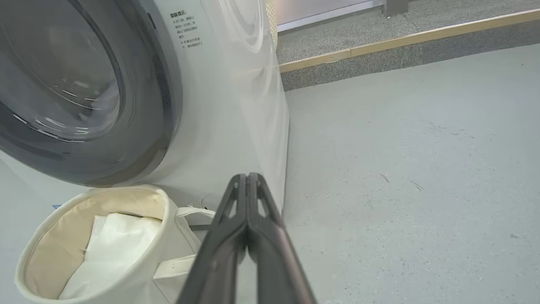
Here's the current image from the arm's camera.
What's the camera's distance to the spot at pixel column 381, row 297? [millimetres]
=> 482 mm
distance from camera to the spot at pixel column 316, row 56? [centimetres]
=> 95.3 cm
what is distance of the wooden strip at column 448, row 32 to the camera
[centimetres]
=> 88.7 cm
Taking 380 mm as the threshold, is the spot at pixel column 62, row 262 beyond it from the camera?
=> yes
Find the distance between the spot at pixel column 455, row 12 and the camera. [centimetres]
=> 94.0 cm
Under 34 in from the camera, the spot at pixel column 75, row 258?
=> yes
